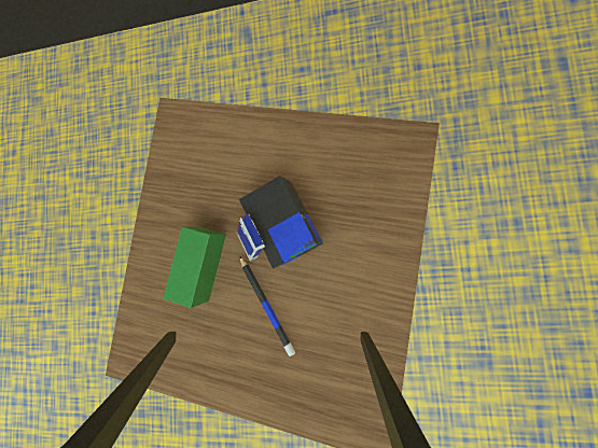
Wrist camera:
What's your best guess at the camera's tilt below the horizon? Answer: 77 deg.
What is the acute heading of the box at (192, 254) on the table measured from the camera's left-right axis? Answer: 76 deg.
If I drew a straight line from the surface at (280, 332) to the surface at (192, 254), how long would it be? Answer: 15 cm.
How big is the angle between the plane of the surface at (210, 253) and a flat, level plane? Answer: 89 deg.
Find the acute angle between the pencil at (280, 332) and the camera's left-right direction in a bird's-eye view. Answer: 59 deg.
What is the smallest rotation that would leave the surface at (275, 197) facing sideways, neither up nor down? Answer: 90 deg.
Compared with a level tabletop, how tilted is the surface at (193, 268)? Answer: 1 deg.
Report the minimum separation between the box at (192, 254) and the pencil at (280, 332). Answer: 3 cm.
